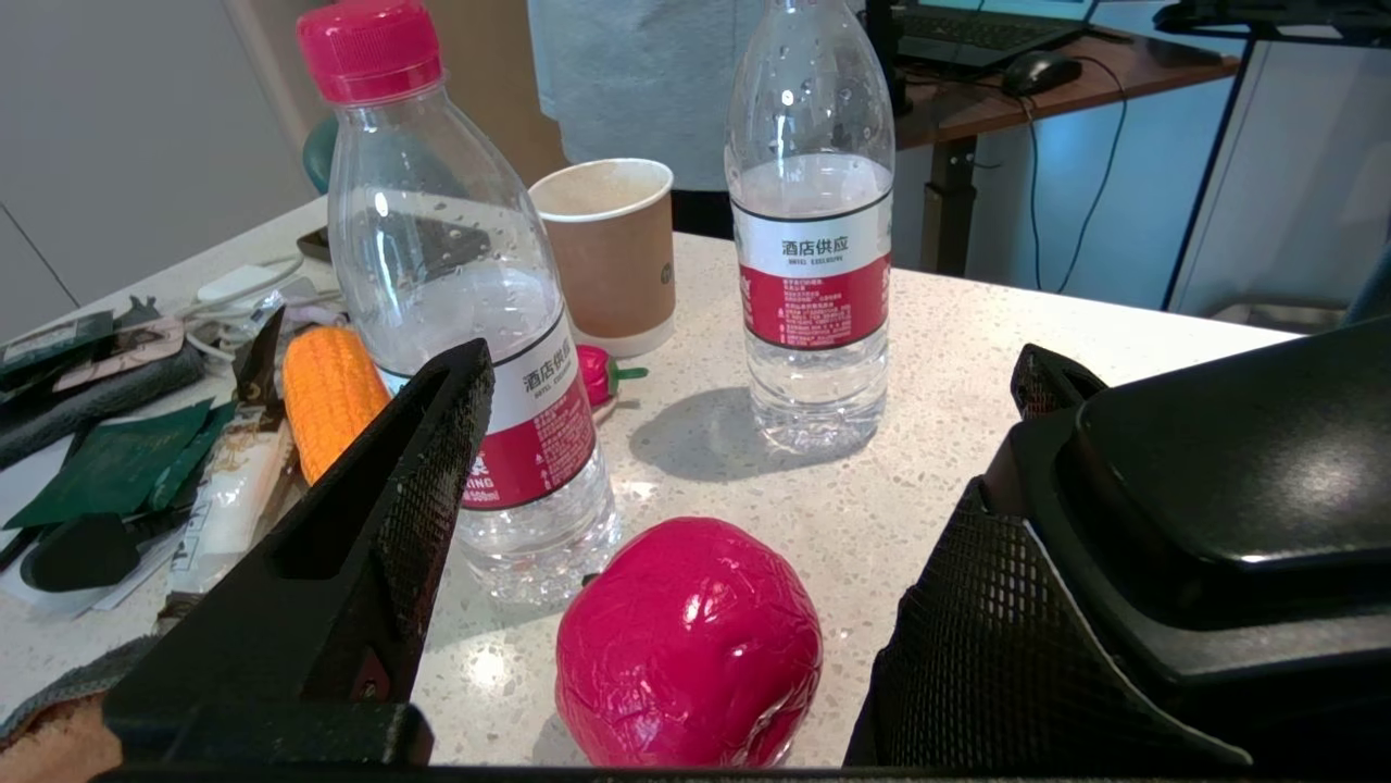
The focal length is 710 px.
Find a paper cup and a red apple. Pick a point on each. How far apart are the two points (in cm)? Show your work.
Paper cup: at (609, 256), depth ≈ 36.9 cm
Red apple: at (690, 642), depth ≈ 18.6 cm
Offset across the image ≈ 14.7 cm
Depth offset = 36.9 - 18.6 = 18.3 cm
Straight-line distance = sqrt(offset across the image^2 + depth offset^2) = sqrt(14.7^2 + 18.3^2) = 23.5 cm
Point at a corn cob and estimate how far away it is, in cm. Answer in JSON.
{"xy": [327, 396], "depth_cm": 33.7}
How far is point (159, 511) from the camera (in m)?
0.33
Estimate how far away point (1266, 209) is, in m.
1.40
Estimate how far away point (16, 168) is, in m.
1.25
